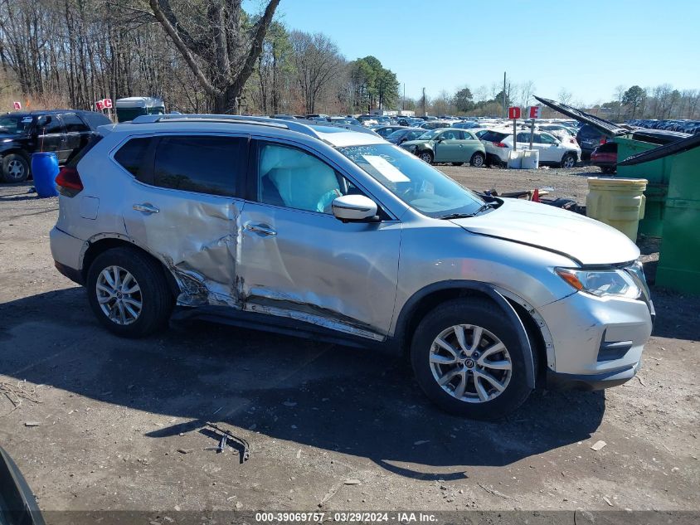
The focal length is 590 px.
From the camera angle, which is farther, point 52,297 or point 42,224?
point 42,224

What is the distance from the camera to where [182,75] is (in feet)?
76.1

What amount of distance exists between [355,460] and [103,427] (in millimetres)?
1643

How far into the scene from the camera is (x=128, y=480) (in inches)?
128

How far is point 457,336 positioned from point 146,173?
2949mm

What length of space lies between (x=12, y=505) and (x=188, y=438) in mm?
1815

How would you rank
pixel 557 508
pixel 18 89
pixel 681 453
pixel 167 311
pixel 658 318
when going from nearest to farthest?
1. pixel 557 508
2. pixel 681 453
3. pixel 167 311
4. pixel 658 318
5. pixel 18 89

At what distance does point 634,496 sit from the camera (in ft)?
10.6

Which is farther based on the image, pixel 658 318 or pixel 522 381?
pixel 658 318

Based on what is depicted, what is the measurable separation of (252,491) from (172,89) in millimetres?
27223

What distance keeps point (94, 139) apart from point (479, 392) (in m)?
3.98

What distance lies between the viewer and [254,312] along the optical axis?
4606mm

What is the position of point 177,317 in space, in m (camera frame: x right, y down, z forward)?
(-1.41, 0.45, 4.82)

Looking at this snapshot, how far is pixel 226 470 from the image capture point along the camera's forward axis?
3352 mm

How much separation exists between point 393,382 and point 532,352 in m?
1.19

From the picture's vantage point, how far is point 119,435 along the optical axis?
369 centimetres

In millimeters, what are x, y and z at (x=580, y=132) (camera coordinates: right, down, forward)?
(11156, -6314, 28695)

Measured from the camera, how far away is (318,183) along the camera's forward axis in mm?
4430

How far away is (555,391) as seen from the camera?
14.2 ft

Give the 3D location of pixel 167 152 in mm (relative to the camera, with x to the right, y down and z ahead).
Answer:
(-1534, -925, 4966)

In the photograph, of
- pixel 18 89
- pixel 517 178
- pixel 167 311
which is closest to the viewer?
pixel 167 311

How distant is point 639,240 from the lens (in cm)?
944
